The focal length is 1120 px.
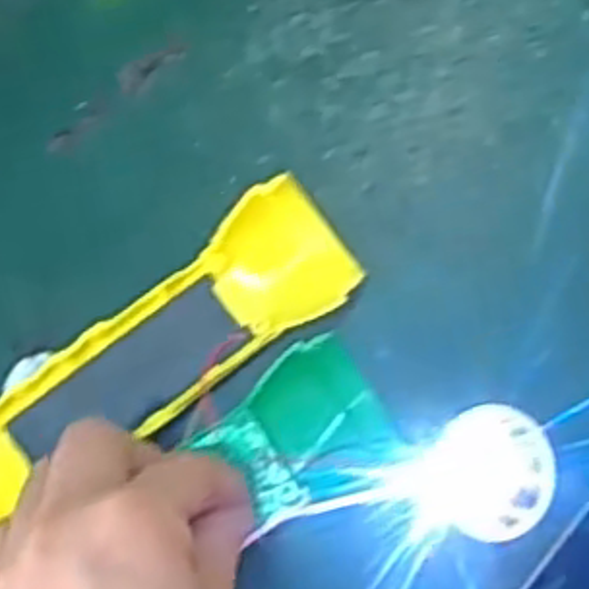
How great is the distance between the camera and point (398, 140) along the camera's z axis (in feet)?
1.44

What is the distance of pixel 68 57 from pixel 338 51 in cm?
10.9

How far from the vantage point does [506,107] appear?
436mm

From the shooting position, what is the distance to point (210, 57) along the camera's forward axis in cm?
44.7

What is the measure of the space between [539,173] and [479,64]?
0.166 ft

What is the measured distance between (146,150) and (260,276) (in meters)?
0.07

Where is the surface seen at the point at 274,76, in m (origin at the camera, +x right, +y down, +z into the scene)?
(-0.008, -0.088, 0.445)

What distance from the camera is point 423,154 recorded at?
43.6 cm

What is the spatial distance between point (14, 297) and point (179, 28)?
124mm

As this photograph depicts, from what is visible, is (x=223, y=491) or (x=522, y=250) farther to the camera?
(x=522, y=250)

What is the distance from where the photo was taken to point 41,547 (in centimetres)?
31.9

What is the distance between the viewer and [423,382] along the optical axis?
1.381 ft

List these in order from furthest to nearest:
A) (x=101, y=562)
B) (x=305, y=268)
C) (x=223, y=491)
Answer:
(x=305, y=268)
(x=223, y=491)
(x=101, y=562)

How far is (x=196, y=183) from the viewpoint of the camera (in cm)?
44.3

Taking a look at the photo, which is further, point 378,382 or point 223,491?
point 378,382

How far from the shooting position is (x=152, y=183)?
0.45m

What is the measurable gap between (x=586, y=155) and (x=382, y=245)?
0.289 feet

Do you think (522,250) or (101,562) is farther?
(522,250)

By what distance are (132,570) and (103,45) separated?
0.22m

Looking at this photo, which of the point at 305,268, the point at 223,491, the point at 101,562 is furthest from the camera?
the point at 305,268

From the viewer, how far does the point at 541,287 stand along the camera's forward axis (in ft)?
1.39

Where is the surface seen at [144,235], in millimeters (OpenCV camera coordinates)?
(-58, -24, 442)

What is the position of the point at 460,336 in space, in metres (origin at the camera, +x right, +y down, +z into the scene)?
(0.063, 0.015, 0.425)
